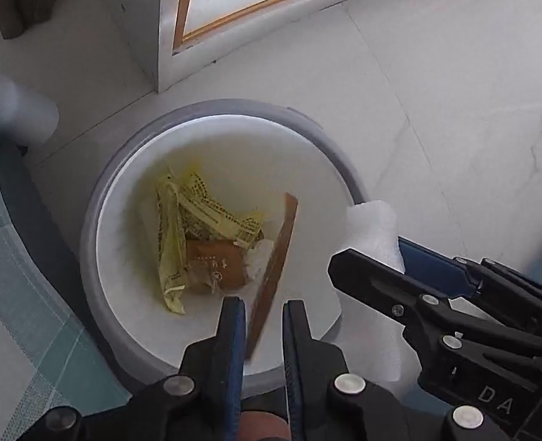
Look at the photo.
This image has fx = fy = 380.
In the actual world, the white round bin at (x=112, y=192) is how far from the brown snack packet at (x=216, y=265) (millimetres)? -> They're about 201 mm apart.
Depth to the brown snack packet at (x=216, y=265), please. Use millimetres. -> 417 mm from the camera.
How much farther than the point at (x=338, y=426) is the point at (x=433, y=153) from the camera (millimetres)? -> It's 481 mm deeper.
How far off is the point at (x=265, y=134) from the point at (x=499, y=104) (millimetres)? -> It's about 547 mm.
